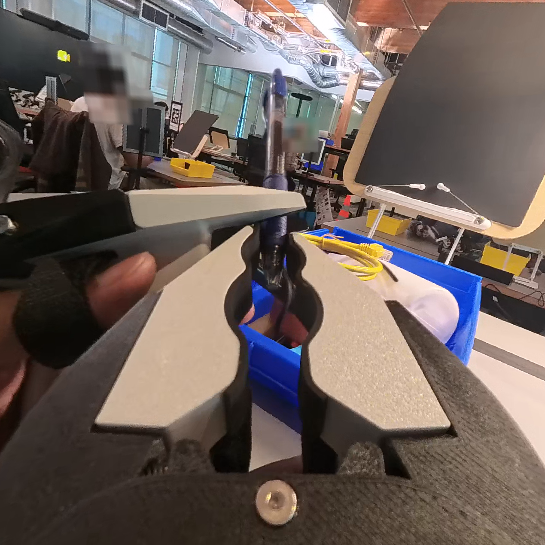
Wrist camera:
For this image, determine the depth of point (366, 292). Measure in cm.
~9.8 cm
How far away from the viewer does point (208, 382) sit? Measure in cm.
~7.2 cm
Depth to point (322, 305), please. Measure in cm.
~9.4 cm
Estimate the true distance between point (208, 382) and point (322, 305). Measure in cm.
~3.7 cm
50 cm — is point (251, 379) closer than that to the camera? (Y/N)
Y
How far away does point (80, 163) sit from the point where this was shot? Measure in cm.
~210.3 cm
